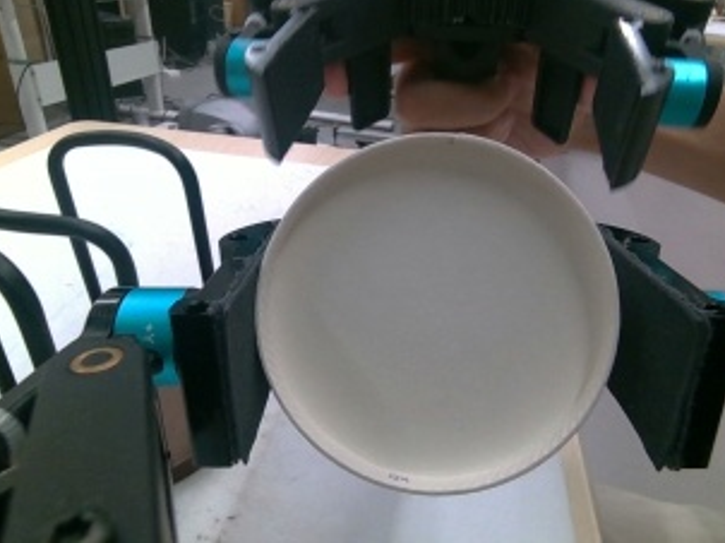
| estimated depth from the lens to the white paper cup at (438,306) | 3.2 inches |
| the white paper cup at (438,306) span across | 2.2 inches |
